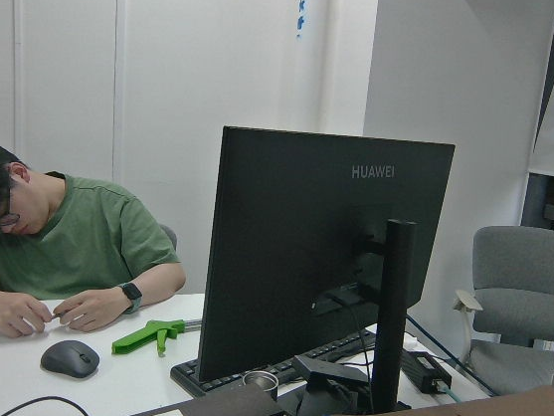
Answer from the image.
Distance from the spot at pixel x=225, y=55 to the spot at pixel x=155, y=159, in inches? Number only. 24.9
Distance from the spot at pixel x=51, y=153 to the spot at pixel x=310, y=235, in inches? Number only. 74.2
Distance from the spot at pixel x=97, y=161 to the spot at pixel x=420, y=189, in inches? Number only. 71.1
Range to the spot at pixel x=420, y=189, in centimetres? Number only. 78.8
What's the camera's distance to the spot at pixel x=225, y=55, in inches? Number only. 91.1
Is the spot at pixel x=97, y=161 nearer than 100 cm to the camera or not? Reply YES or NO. NO
